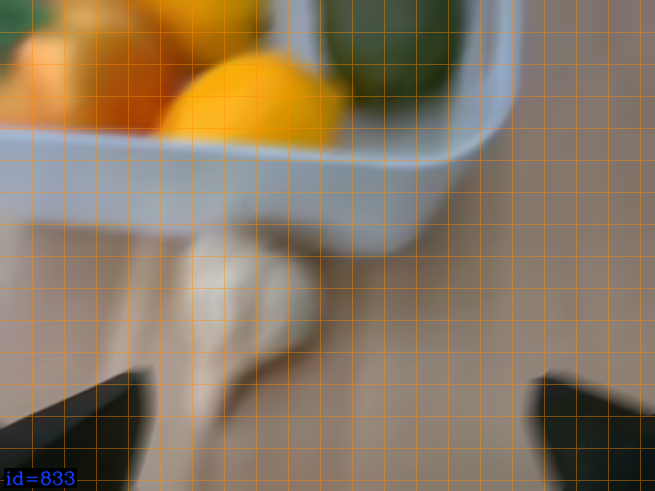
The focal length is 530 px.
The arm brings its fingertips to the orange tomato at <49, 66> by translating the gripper 8.5 centimeters to the left, 6.7 centimeters up and 7.7 centimeters forward.
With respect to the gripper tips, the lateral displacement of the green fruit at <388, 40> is 2.0 centimeters to the right.
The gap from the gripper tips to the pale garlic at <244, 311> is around 6.1 centimeters.
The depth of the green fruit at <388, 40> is 17.4 centimeters.
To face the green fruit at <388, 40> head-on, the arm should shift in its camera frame up.
